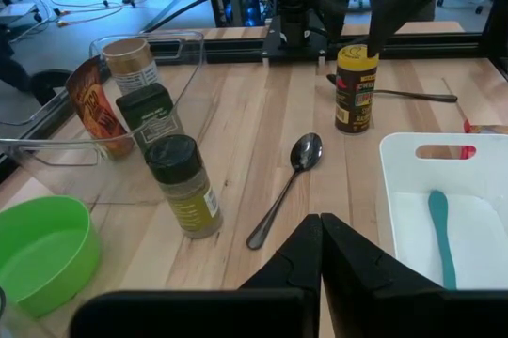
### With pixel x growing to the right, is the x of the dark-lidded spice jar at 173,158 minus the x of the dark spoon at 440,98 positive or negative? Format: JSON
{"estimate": "negative"}

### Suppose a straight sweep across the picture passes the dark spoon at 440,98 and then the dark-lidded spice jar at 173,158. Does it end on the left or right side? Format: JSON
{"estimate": "left"}

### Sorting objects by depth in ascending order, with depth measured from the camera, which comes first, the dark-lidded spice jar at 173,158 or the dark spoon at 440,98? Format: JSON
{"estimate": "the dark-lidded spice jar"}

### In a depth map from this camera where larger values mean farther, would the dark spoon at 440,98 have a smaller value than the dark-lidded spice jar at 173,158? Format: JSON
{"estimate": "no"}

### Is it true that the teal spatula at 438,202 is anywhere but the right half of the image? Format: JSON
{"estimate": "no"}

